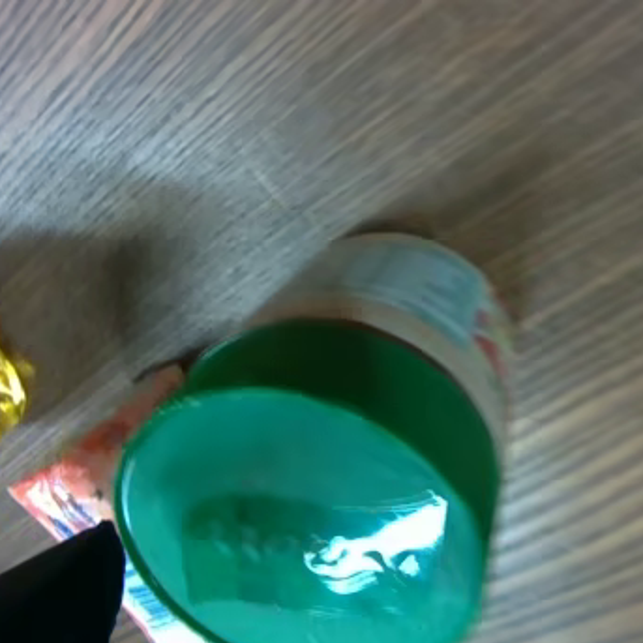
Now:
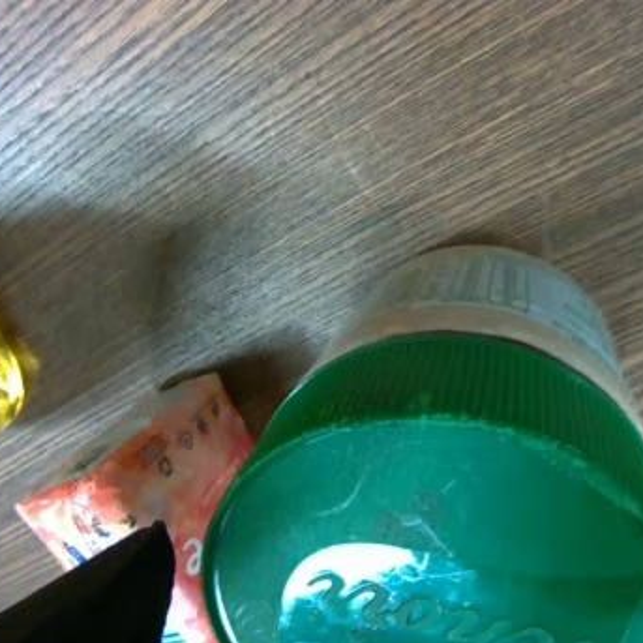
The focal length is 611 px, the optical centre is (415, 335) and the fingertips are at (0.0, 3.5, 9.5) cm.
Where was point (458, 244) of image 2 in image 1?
[360, 233]
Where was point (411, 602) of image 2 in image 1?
[272, 533]
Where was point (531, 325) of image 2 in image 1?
[375, 306]
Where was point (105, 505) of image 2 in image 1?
[76, 483]
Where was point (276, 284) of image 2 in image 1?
[214, 283]
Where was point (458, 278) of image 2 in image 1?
[337, 268]
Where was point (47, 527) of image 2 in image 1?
[34, 504]
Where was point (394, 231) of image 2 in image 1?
[304, 228]
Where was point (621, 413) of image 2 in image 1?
[438, 373]
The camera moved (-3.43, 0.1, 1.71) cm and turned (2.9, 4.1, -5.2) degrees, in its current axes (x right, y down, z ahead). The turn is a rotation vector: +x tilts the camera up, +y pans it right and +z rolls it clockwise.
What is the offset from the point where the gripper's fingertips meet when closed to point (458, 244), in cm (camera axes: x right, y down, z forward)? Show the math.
In image 1: (360, 233)
Lens distortion: small
Corrected for the turn = (360, 233) rotated by (-2.9, -4.1, 5.2) degrees = (324, 257)
Disparity in x = 324 - 458 = -134 px
Pixels from centre = 324 - 415 = -91 px
Depth = (focal length * move right - pixels from centre * move ahead) / disparity = (611 * (-3.43) - (-91) * 1.71) / (-134) = (-2095.73 - (-155.61)) / (-134) = -1940.12 / (-134) = 14.5 cm
Right of the camera = (x - centre x) * depth / focal length = (458 - 415) * 14.5 / 611 = 1.0 cm
Down from the camera = (y - centre y) * depth / focal length = (244 - 335) * 14.5 / 611 = -2.2 cm
Offset = (right, down, depth) - fingertips = (1.0, -2.2, 14.5) - (0.0, 3.5, 9.5) = (1.0, -5.7, 5.0) cm
Would closing now pinch that exact spot? no
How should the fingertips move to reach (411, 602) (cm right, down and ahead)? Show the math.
In image 1: (272, 533)
Lens distortion: small
Corrected for the turn = (272, 533) rotated by (-2.9, -4.1, 5.2) degrees = (202, 556)
Disparity in x = 202 - 411 = -209 px
Pixels from centre = 202 - 415 = -213 px
Depth = (focal length * move right - pixels from centre * move ahead) / disparity = (611 * (-3.43) - (-213) * 1.71) / (-209) = (-2095.73 - (-364.23)) / (-209) = -1731.5 / (-209) = 8.3 cm
Right of the camera = (x - centre x) * depth / focal length = (411 - 415) * 8.3 / 611 = -0.1 cm
Down from the camera = (y - centre y) * depth / focal length = (602 - 335) * 8.3 / 611 = 3.6 cm
Offset = (right, down, depth) - fingertips = (-0.1, 3.6, 8.3) - (0.0, 3.5, 9.5) = (-0.1, 0.1, -1.2) cm
Would closing now pinch that exact spot? yes
